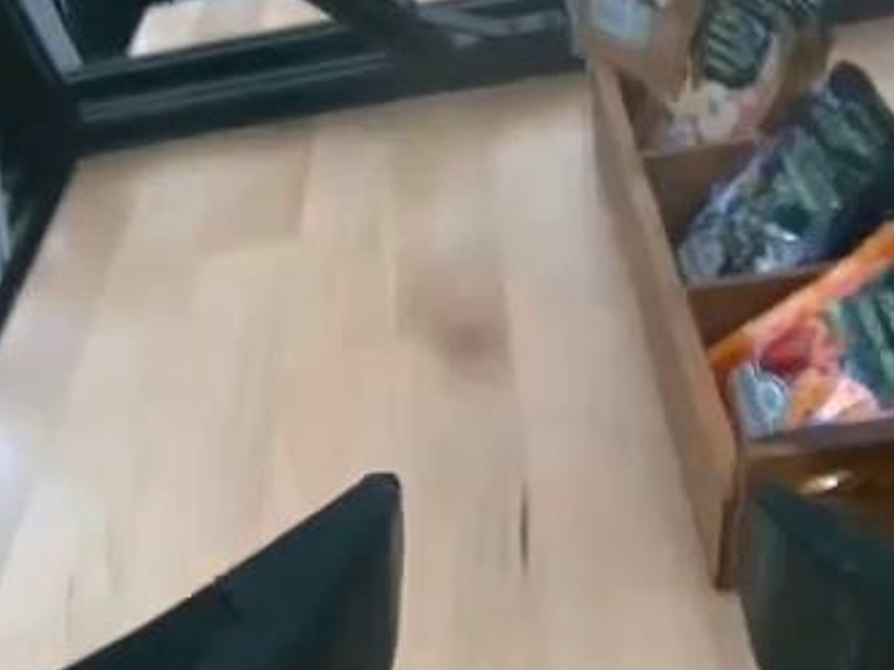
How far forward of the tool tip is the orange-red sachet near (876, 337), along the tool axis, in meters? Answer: 0.142 m
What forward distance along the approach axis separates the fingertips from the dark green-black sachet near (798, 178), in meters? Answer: 0.209 m
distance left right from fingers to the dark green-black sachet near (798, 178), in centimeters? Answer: right: 9.3 cm
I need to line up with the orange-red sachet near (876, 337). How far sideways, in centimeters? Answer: right: 9.8 cm
